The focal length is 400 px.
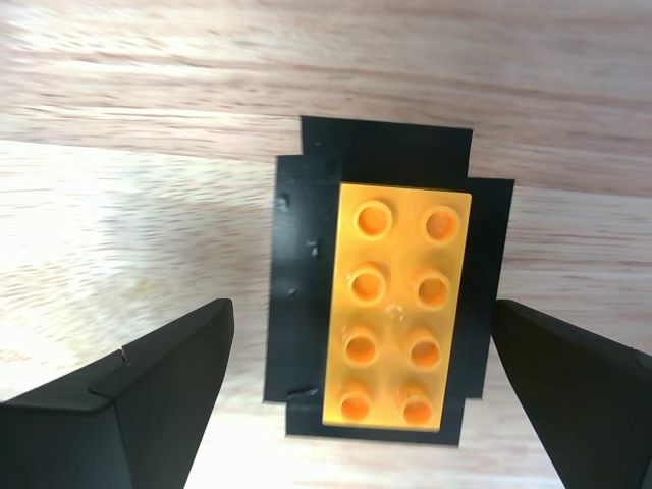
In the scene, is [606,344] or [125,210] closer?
[606,344]

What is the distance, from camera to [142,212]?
0.122 m

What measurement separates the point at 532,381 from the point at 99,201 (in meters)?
0.128

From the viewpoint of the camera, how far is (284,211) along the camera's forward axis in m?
0.121

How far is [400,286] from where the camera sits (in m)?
0.103

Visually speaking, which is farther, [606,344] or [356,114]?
[356,114]

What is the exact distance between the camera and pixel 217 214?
0.122 meters

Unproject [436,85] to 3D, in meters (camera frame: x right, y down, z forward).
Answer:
(0.030, -0.046, 0.115)

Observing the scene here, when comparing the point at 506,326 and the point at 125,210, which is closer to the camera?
the point at 506,326

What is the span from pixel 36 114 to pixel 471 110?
12.6 centimetres

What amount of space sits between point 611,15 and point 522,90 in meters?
0.030

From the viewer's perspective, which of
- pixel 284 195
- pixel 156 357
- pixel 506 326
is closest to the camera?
pixel 156 357

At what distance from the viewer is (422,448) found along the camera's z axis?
13.7 centimetres

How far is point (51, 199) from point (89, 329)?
0.043 meters

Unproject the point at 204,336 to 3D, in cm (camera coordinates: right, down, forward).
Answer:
(-2.7, 2.0, 8.6)

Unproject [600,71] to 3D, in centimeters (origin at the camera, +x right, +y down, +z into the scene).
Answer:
(7.7, -4.9, 11.4)

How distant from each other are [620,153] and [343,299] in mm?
94

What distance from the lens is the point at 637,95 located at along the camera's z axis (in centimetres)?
11.5

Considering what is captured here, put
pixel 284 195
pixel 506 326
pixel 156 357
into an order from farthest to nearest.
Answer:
pixel 284 195
pixel 506 326
pixel 156 357

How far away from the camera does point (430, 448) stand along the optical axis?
137 mm

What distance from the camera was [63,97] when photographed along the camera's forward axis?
4.53 inches

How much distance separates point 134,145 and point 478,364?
0.414 feet

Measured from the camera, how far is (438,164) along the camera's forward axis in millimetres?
118
